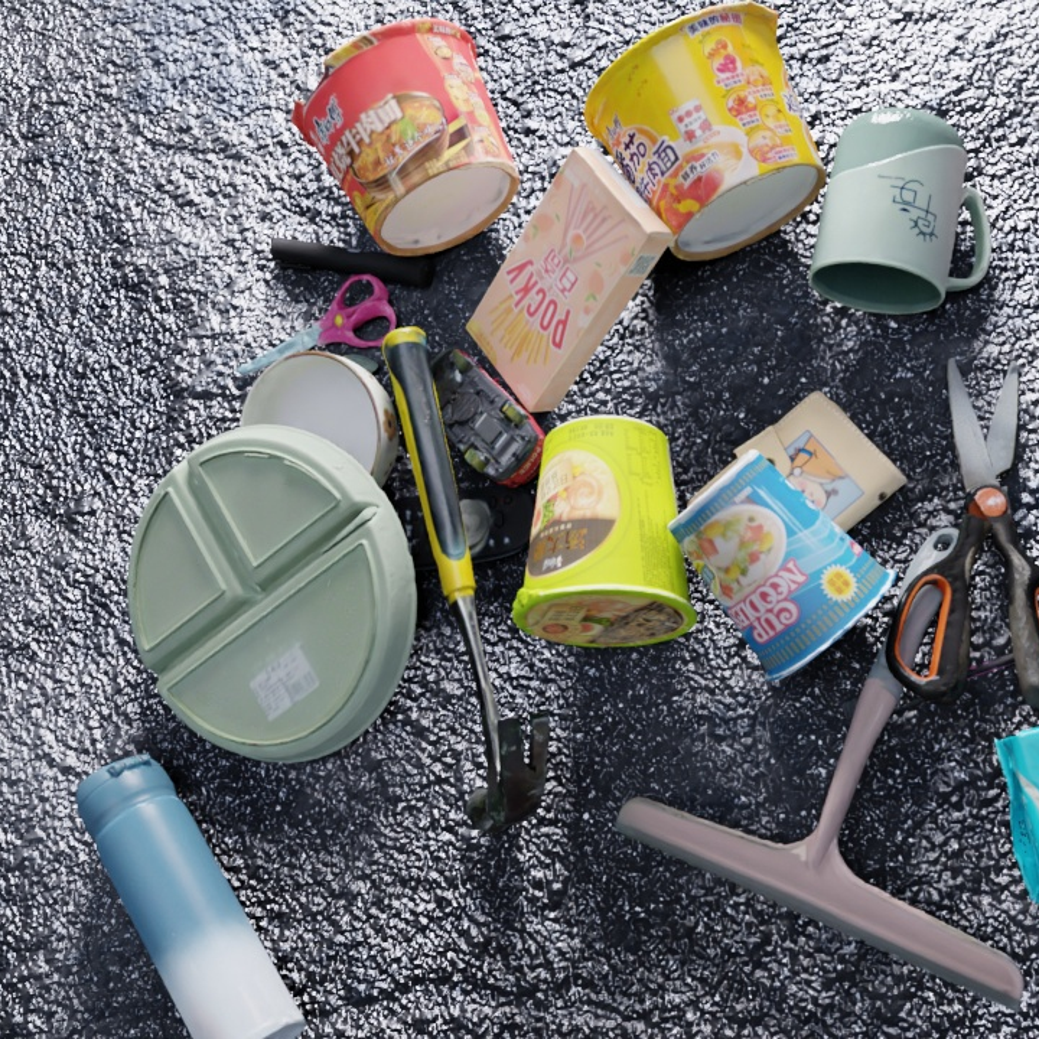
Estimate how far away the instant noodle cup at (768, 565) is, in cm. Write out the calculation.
Edge pixels: (705, 486), (840, 637)
Physical size parallel to the image plane ~ 11.8 cm
Apparent size = sqrt((840 - 705)**2 + (637 - 486)**2) = 203 px
Focal length ~ 1320 px
Depth = focal length * physical size / apparent size = 1320 * 11.8 / 203 = 76.7 cm
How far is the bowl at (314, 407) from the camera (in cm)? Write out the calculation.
Edge pixels: (253, 382), (399, 446)
Physical size parallel to the image plane ~ 10.9 cm
Apparent size = sqrt((399 - 253)**2 + (446 - 382)**2) = 159 px
Depth = focal length * physical size / apparent size = 1320 * 10.9 / 159 = 90.5 cm
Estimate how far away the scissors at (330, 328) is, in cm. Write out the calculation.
Edge pixels: (246, 377), (373, 275)
Physical size parallel to the image plane ~ 11.9 cm
Apparent size = sqrt((373 - 246)**2 + (377 - 275)**2) = 163 px
Depth = focal length * physical size / apparent size = 1320 * 11.9 / 163 = 96.4 cm
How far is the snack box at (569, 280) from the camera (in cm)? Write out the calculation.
Edge pixels: (629, 185), (497, 374)
Physical size parallel to the image plane ~ 15.1 cm
Apparent size = sqrt((629 - 497)**2 + (374 - 185)**2) = 231 px
Depth = focal length * physical size / apparent size = 1320 * 15.1 / 231 = 86.3 cm
